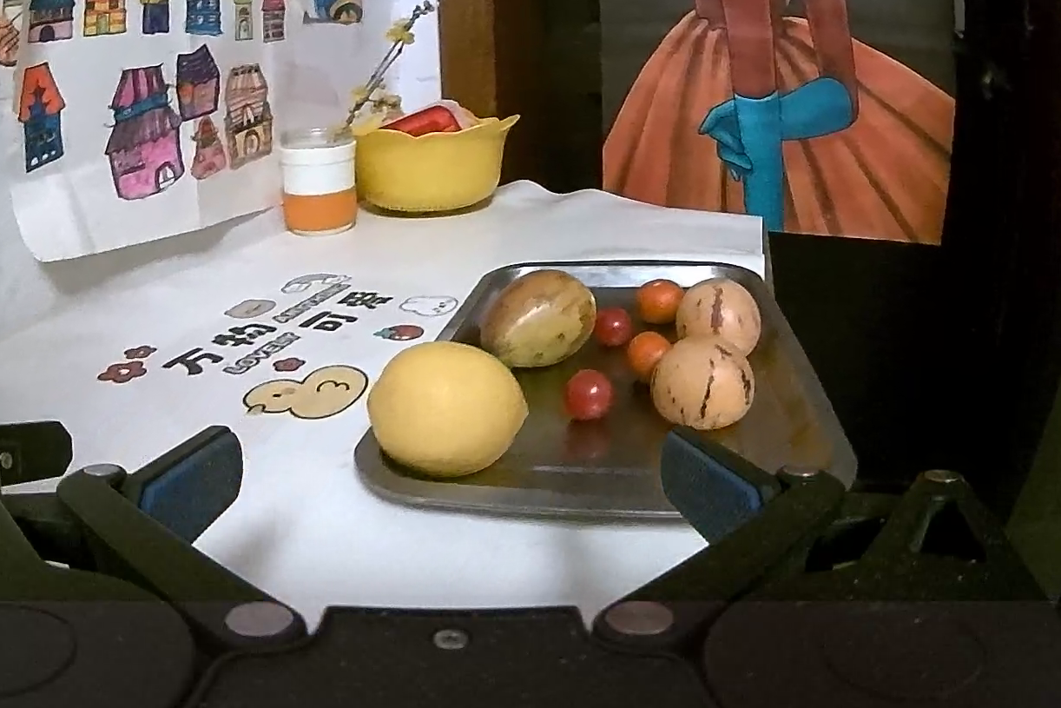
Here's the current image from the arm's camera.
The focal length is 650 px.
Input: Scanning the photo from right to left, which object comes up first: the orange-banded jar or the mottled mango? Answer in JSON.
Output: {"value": "the mottled mango"}
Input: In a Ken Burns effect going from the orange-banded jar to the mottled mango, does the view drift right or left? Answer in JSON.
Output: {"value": "right"}
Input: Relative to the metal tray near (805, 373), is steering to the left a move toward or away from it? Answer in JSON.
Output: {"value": "away from"}
